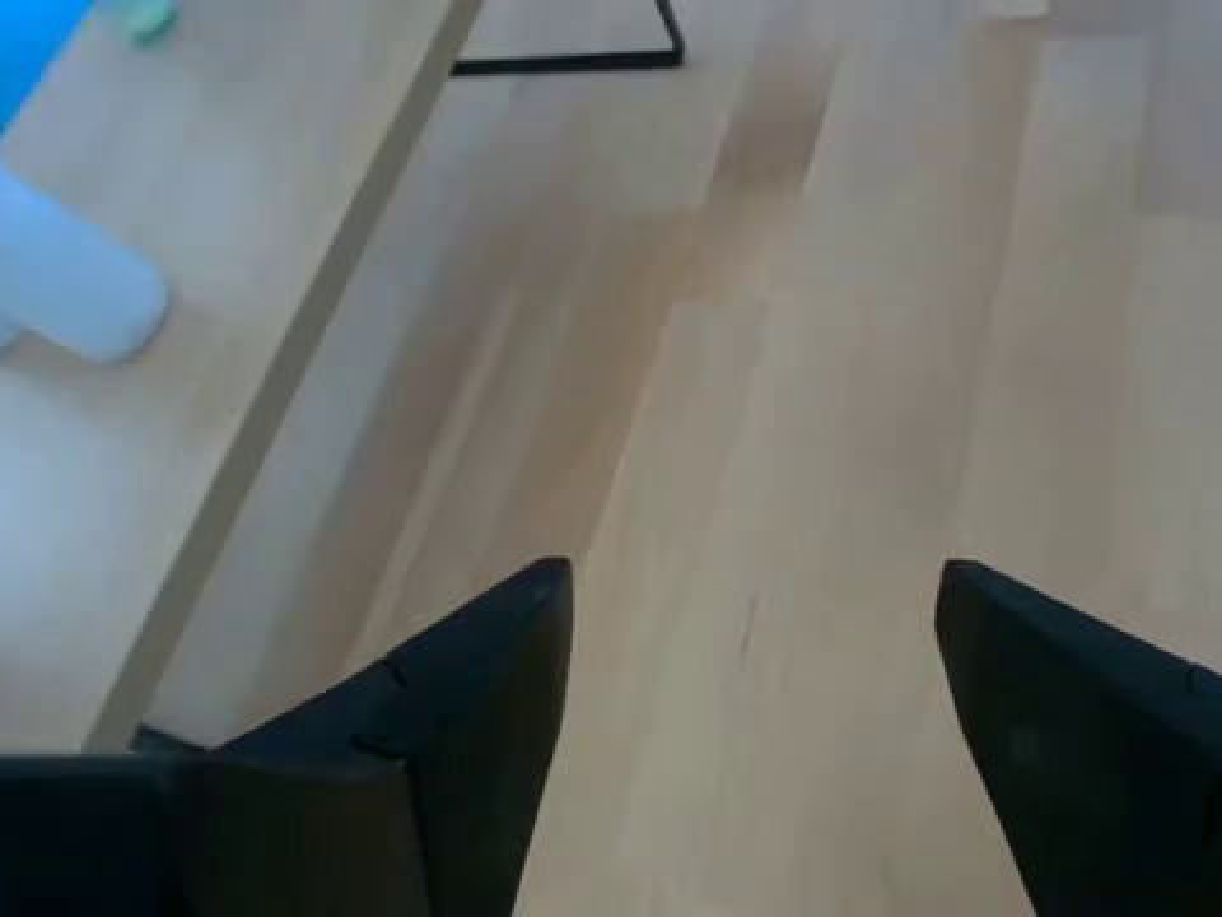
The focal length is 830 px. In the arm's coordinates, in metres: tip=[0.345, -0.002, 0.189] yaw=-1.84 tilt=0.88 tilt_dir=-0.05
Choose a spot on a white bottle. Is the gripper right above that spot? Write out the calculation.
White bottle: pixel (47, 268)
Going straight down, the gripper lands at: (859, 796)
Gap right in the image ≈ -0.194 m
Gap up in the image ≈ 0.119 m
Image right, in the arm's axes = (cos(yaw), sin(yaw)) = (cos(-1.84), sin(-1.84)) = (-0.266, -0.964)
Image up, in the arm's axes = (-sin(yaw), cos(yaw)) = (0.964, -0.266)
Move = gap right * image right + gap up * image up = -0.194 * (-0.266, -0.964) + 0.119 * (0.964, -0.266) = (0.166, 0.155) m
Goal = tip + move = (0.345, -0.002) + (0.166, 0.155) = (0.511, 0.153) m
Distance to move = sqrt(0.166^2 + 0.155^2) = 0.227 m
Lined up (within 0.02 m)? 0.227 >= 0.02, so no
